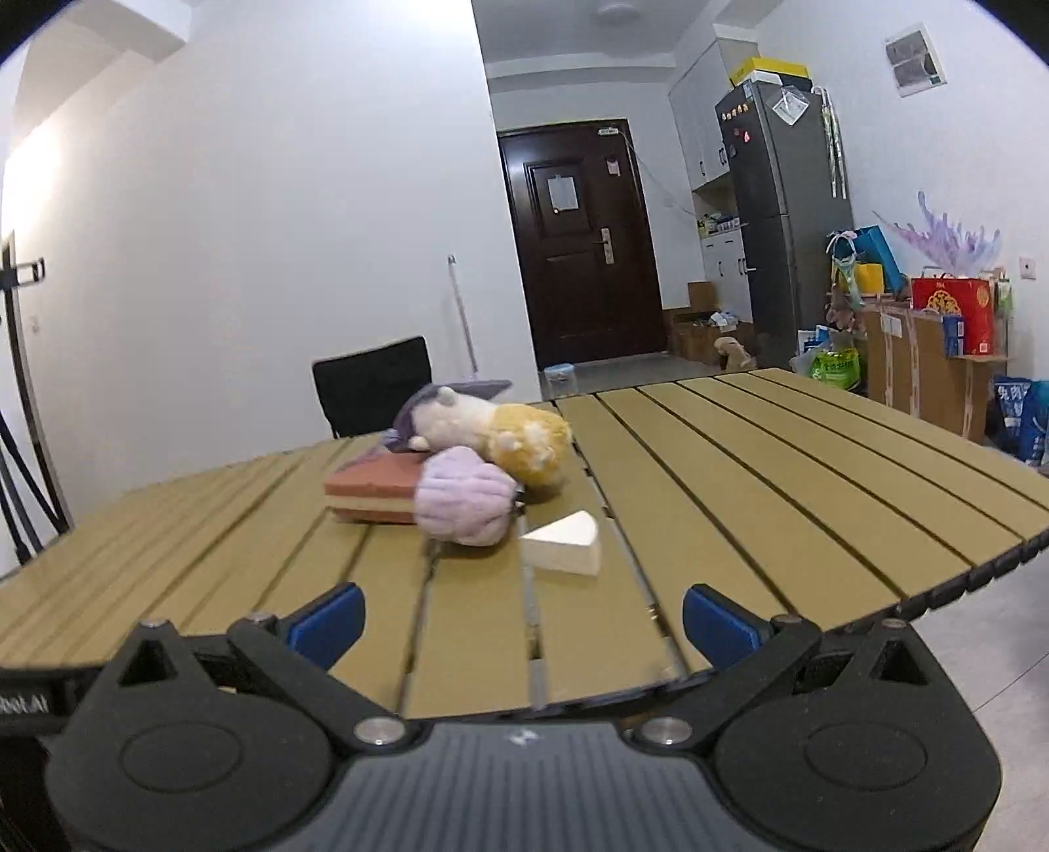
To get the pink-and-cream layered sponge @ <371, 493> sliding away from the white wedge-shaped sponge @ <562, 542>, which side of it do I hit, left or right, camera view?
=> right
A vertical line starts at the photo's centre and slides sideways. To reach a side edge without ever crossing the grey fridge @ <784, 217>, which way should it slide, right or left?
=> left
